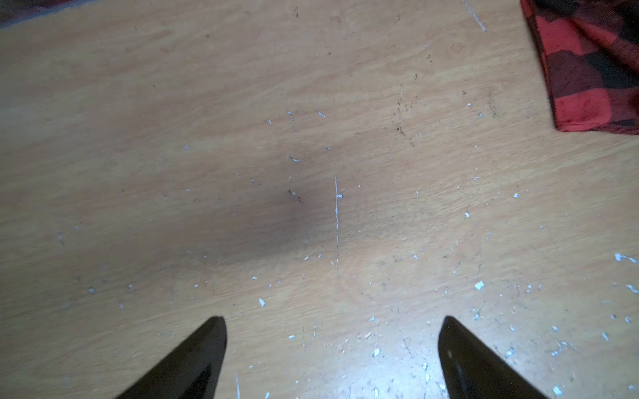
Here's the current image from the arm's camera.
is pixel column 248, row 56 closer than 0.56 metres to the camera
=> Yes.
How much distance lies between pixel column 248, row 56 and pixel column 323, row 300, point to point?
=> 0.246 metres.
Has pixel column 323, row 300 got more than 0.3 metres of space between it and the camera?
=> No.
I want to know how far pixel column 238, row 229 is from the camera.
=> 0.211 metres.
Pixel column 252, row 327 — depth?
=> 0.197 metres.
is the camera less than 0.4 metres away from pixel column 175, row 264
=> Yes.
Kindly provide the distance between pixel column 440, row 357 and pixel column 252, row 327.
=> 0.158 metres.
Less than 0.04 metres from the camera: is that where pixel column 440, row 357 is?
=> No.
